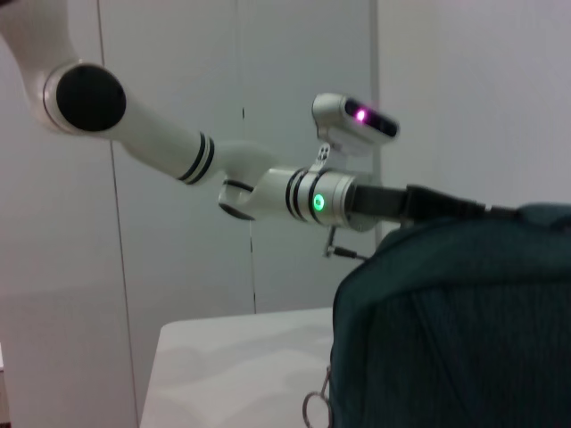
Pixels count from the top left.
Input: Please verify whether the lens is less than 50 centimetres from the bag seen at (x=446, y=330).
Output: Yes
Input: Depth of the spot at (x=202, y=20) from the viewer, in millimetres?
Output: 1396 millimetres
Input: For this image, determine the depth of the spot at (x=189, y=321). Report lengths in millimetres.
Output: 866 millimetres
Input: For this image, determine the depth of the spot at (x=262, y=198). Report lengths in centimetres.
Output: 57.4 centimetres
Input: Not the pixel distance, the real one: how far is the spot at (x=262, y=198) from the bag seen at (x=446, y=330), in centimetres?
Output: 33.1 centimetres
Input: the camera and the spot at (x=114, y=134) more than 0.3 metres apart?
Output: Yes
